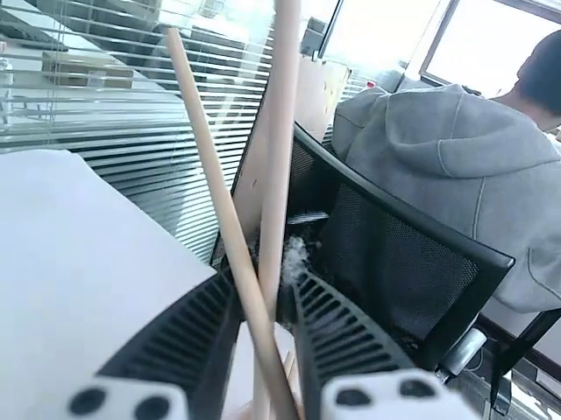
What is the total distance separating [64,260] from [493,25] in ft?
8.874

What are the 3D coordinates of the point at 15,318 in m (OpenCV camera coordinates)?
(-0.278, 0.122, 0.426)

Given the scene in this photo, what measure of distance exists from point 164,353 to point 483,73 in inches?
113.07

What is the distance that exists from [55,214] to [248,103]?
67.0cm

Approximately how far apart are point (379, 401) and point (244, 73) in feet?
3.526

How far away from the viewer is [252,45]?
40.92 inches

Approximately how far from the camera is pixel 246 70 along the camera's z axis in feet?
3.511

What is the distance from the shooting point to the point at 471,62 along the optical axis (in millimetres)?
2512

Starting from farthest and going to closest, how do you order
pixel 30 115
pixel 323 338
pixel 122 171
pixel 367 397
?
pixel 122 171 > pixel 30 115 > pixel 323 338 > pixel 367 397

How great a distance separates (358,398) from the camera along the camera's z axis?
2.92 inches

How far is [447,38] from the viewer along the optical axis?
254.0cm

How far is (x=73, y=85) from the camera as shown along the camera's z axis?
2.432 ft

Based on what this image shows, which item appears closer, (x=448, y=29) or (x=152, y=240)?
(x=152, y=240)

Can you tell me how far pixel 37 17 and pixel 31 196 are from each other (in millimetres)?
292

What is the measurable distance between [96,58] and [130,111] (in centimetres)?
13.4

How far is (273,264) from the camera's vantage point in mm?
123

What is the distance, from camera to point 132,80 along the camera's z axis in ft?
2.730

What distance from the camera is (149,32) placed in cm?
80.9

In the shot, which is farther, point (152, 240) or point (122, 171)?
point (122, 171)

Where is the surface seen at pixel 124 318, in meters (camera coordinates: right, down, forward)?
(-0.179, 0.135, 0.472)

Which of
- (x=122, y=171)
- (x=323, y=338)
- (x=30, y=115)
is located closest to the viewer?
(x=323, y=338)

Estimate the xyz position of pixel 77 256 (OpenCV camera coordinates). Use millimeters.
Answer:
(-266, 71, 537)

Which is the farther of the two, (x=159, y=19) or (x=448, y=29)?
(x=448, y=29)
